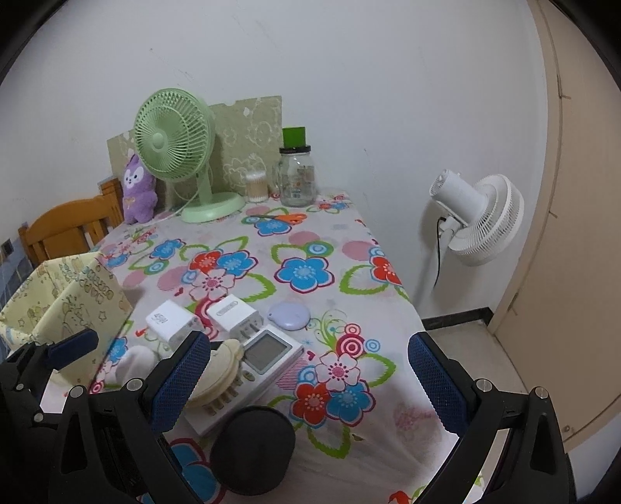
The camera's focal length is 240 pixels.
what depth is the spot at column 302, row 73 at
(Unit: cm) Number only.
48

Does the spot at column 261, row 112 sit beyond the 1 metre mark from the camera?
nope

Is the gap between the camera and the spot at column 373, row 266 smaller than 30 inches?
yep

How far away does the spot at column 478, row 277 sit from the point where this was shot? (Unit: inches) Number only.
36

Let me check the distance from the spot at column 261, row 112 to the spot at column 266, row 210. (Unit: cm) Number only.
28

